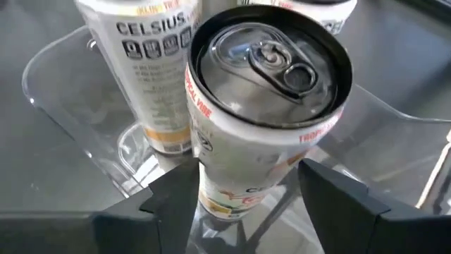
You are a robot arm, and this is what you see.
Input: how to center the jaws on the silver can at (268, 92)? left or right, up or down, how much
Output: 0 cm right, 4 cm up
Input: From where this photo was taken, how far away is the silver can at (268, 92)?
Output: 7 cm
